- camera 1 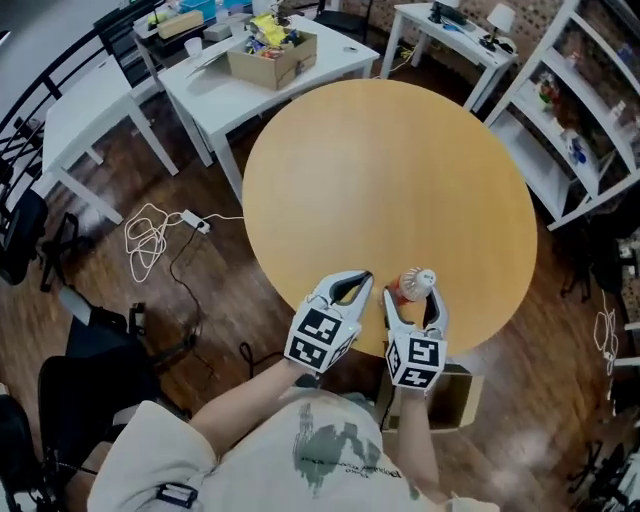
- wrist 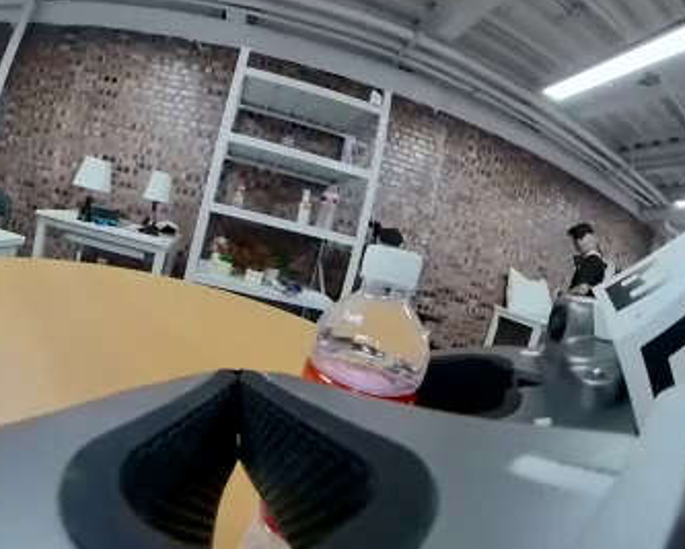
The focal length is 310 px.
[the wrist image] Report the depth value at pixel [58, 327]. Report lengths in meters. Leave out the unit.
0.34

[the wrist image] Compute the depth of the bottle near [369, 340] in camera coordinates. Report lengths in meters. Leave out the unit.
0.16

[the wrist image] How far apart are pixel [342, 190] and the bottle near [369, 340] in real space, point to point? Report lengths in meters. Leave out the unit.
2.42

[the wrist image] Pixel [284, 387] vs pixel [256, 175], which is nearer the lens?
pixel [284, 387]

